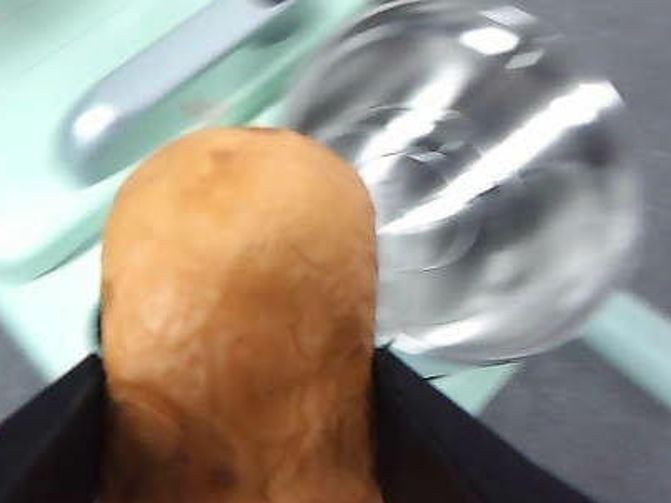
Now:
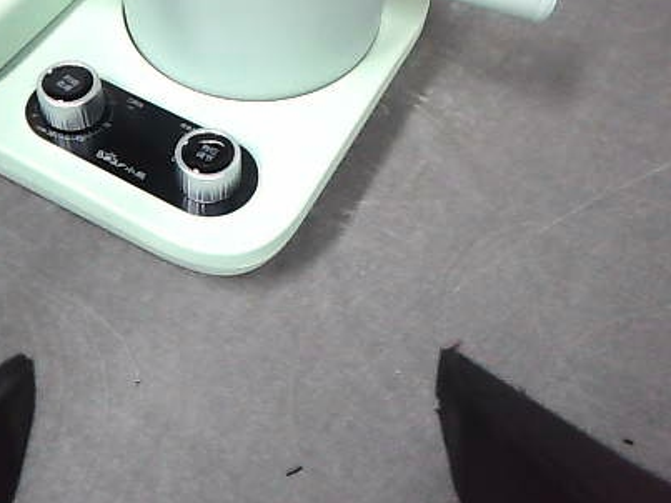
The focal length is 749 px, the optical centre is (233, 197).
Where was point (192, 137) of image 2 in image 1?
hidden
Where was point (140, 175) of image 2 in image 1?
hidden
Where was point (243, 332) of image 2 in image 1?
out of view
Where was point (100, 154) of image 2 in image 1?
hidden
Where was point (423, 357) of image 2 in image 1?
out of view
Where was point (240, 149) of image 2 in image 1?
hidden
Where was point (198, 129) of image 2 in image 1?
hidden
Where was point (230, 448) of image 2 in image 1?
out of view
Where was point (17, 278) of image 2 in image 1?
hidden
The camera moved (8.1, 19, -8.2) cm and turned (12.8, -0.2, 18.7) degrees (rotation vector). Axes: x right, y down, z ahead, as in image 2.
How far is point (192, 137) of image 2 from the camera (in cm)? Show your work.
Match in image 1: hidden, so can't triangulate
Estimated depth ~ 37.3 cm
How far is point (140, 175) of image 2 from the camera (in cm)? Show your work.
Match in image 1: hidden, so can't triangulate
Estimated depth ~ 37.8 cm
